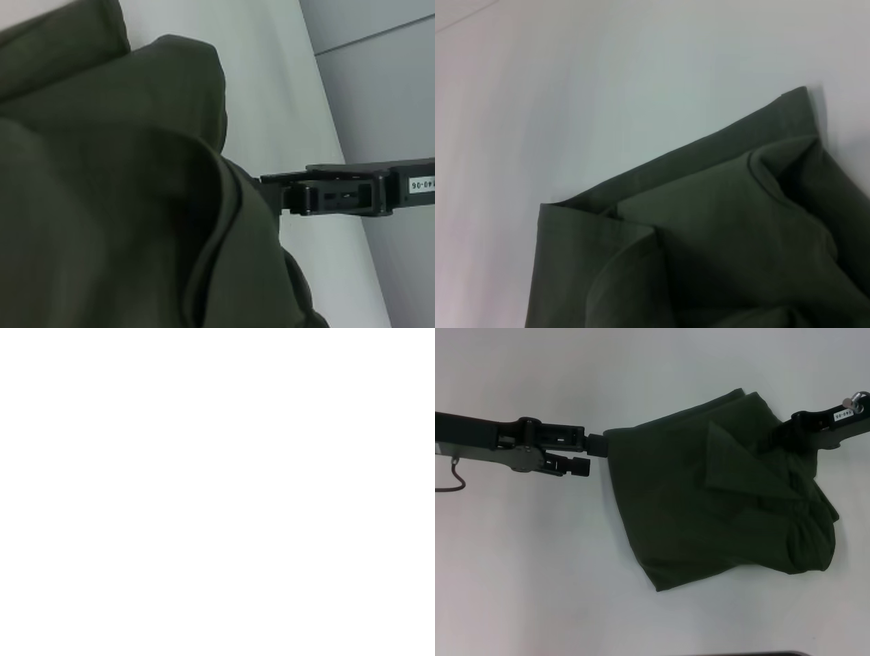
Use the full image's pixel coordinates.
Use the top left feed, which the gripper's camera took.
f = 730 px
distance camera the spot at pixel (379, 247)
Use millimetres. About 844 mm from the camera.
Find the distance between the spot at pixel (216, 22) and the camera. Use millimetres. About 583 mm.
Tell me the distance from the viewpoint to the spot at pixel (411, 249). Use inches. 32.7 in or so.
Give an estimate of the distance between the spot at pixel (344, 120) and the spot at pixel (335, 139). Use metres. 0.044 m
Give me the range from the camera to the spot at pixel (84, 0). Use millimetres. It's about 406 mm away.
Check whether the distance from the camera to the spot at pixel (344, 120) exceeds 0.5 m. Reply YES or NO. YES.
